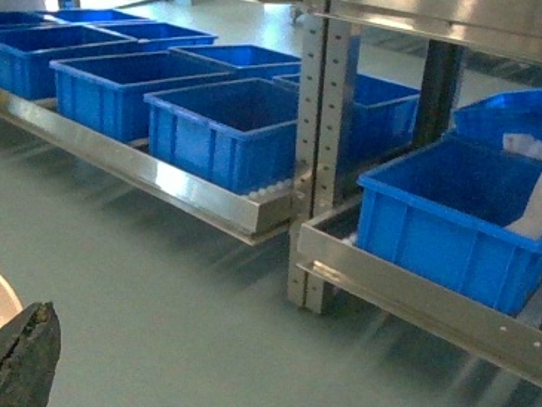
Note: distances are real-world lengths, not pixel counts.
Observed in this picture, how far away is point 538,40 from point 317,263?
24.34 inches

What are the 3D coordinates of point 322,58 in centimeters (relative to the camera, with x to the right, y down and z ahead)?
(10.4, -29.5, 121.5)

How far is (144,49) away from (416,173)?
1.245 meters

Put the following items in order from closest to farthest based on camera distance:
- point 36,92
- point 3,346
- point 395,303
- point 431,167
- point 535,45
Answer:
point 3,346
point 535,45
point 395,303
point 431,167
point 36,92

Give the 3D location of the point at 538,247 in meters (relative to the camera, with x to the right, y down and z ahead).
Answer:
(0.430, 0.071, 0.983)

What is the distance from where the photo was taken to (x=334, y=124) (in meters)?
1.260

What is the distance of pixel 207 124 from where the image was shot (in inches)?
53.56

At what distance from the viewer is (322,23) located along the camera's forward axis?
3.881ft

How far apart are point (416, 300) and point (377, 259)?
10.5 centimetres

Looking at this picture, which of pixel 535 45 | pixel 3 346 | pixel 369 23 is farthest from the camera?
pixel 369 23

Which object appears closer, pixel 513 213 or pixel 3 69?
pixel 513 213

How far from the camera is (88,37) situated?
2.231m

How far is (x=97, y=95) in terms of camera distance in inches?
64.13

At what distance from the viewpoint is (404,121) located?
6.046 feet

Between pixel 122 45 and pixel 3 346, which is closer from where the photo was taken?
pixel 3 346

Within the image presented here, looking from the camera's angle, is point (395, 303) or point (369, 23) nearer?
point (369, 23)

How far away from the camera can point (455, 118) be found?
152.0cm

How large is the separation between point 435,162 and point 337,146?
10.39 inches

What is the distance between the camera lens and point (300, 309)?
157.8cm

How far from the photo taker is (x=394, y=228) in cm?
113.8

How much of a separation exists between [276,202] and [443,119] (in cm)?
67.0

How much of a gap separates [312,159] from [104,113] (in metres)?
0.648

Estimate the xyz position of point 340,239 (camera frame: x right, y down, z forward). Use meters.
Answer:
(0.145, 0.077, 1.270)
